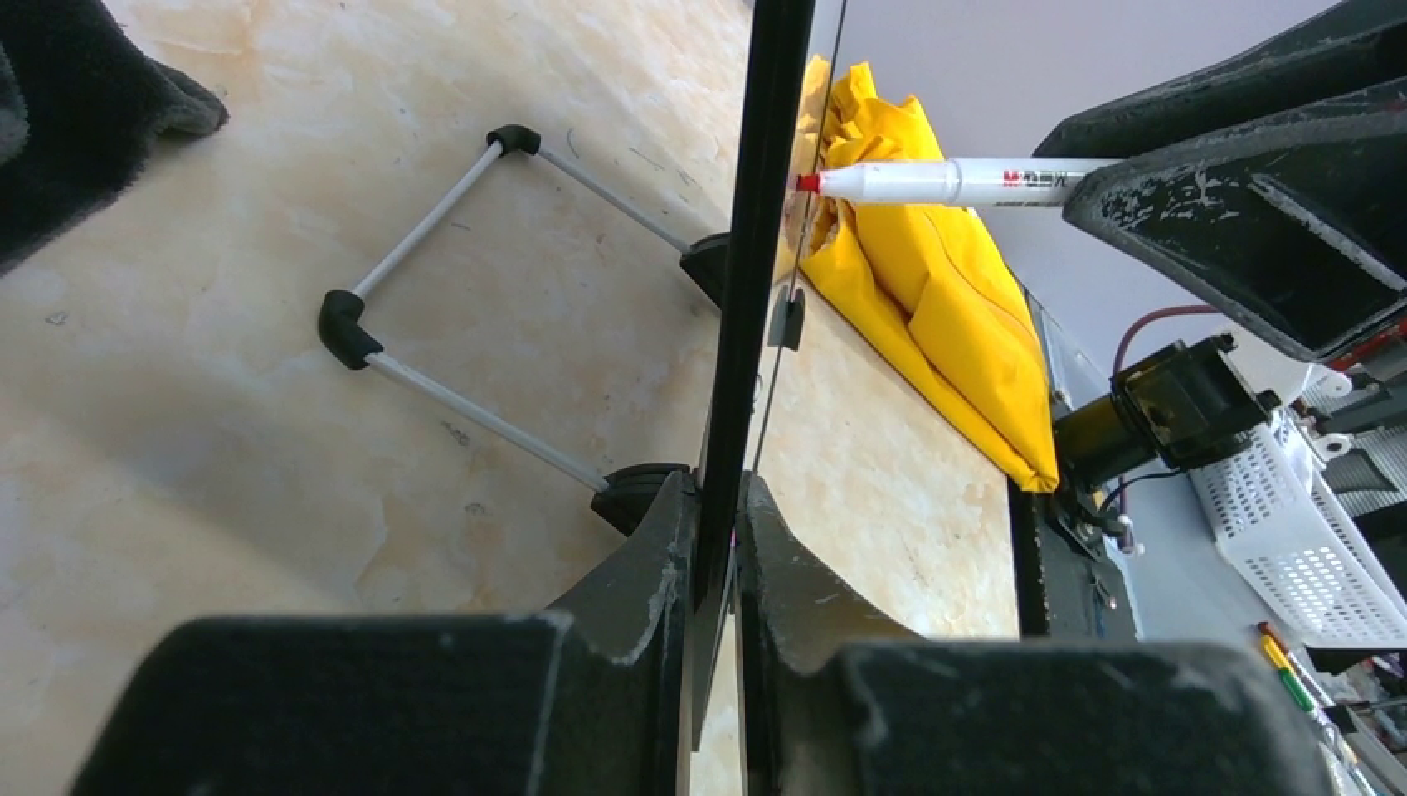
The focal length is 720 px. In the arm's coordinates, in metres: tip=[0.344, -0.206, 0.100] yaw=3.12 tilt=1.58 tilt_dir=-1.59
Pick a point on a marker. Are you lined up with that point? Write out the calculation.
Marker: at (964, 181)
Spot straight below the gripper: (525, 632)
Gap right in the image ≈ 0.015 m
Gap up in the image ≈ 0.046 m
Image right, in the arm's axes = (cos(yaw), sin(yaw)) = (cos(3.12), sin(3.12)) = (-1.000, 0.022)
Image up, in the arm's axes = (-sin(yaw), cos(yaw)) = (-0.022, -1.000)
Move = gap right * image right + gap up * image up = 0.015 * (-1.000, 0.022) + 0.046 * (-0.022, -1.000) = (-0.016, -0.046) m
Target = tip + move = (0.344, -0.206) + (-0.016, -0.046) = (0.328, -0.252) m
Length of the move = sqrt((-0.016)^2 + (-0.046)^2) = 0.049 m
Lined up (within 0.02 m)? 0.049 >= 0.02, so no
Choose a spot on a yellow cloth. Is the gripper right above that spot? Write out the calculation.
Yellow cloth: at (906, 266)
Spot straight below the gripper: (525, 632)
Gap right in the image ≈ 0.188 m
Gap up in the image ≈ 0.267 m
Image right, in the arm's axes = (cos(yaw), sin(yaw)) = (cos(3.12), sin(3.12)) = (-1.000, 0.022)
Image up, in the arm's axes = (-sin(yaw), cos(yaw)) = (-0.022, -1.000)
Move = gap right * image right + gap up * image up = 0.188 * (-1.000, 0.022) + 0.267 * (-0.022, -1.000) = (-0.194, -0.263) m
Target = tip + move = (0.344, -0.206) + (-0.194, -0.263) = (0.150, -0.469) m
Length of the move = sqrt((-0.194)^2 + (-0.263)^2) = 0.327 m
Lined up (within 0.02 m)? 0.327 >= 0.02, so no
